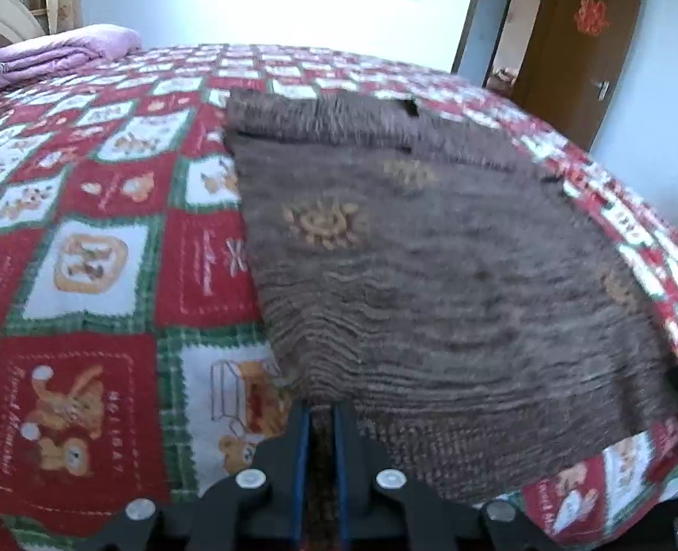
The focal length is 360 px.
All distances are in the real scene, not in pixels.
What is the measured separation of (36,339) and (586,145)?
9.348 feet

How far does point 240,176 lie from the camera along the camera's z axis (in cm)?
25.6

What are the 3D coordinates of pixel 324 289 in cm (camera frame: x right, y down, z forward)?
(-0.8, 0.7, 18.2)

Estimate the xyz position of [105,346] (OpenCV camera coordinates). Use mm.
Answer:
(-108, 30, 137)

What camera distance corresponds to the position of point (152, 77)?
0.532m

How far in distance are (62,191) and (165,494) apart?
245 mm

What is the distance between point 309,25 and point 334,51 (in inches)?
39.23

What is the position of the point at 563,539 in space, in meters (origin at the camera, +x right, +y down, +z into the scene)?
(0.128, 0.138, 0.126)

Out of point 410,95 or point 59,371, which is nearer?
point 59,371

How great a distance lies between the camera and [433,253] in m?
0.228

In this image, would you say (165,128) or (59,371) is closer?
(59,371)

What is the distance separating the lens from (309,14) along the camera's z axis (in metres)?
1.770

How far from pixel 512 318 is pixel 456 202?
12.9cm

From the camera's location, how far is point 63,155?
0.266 metres

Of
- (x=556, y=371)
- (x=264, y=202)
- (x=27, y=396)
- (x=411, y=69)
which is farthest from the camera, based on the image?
(x=411, y=69)

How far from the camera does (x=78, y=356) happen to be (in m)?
0.130

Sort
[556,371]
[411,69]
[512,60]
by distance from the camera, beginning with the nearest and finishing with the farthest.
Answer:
1. [556,371]
2. [411,69]
3. [512,60]

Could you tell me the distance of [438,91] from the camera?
2.583 feet

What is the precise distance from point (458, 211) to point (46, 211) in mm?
323

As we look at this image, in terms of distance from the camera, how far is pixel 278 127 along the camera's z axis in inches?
13.23

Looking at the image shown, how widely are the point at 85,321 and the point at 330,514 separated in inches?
5.64

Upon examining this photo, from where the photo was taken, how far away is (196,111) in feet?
1.240

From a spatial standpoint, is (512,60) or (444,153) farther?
(512,60)
